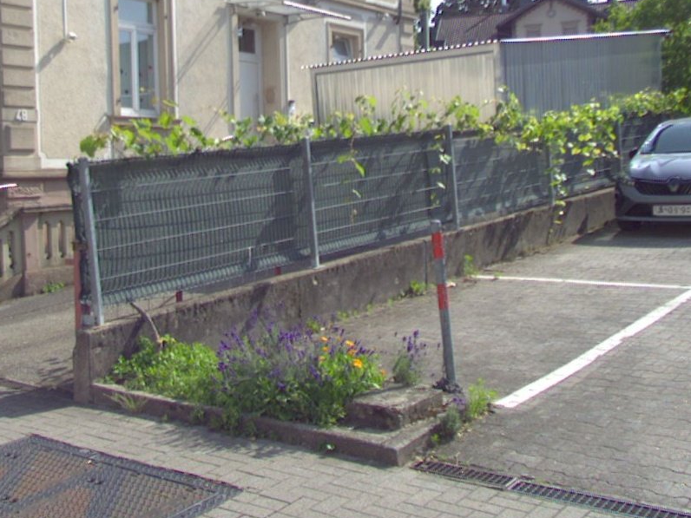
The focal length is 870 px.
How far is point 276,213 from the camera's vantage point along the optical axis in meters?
7.32

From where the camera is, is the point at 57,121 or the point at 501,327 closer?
the point at 501,327

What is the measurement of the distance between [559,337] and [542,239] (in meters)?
4.75

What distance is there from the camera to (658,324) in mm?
6688

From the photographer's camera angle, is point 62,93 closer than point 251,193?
No

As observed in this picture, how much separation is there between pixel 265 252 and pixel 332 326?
830mm

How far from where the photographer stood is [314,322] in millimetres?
7507

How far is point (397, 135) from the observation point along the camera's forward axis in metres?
8.86

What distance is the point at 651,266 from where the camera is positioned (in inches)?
360

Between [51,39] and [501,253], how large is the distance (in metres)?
7.19

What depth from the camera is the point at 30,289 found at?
10068mm

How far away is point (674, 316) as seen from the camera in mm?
6963

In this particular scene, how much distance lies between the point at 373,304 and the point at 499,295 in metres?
1.14

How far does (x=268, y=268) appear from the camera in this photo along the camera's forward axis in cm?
747

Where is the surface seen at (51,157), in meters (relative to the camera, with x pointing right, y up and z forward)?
(-4.39, 1.47, 12.46)

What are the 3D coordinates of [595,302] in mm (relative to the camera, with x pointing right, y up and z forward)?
(2081, -340, 7699)

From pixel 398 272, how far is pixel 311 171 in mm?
1562

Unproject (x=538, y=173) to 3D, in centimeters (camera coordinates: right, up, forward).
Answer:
(244, 109, 1150)

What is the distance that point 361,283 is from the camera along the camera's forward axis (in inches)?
318

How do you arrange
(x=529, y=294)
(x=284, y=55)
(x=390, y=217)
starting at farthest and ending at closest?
(x=284, y=55), (x=390, y=217), (x=529, y=294)

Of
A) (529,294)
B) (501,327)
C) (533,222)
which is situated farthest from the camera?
(533,222)

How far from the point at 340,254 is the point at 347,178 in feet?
2.30

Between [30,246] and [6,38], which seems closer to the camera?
[30,246]
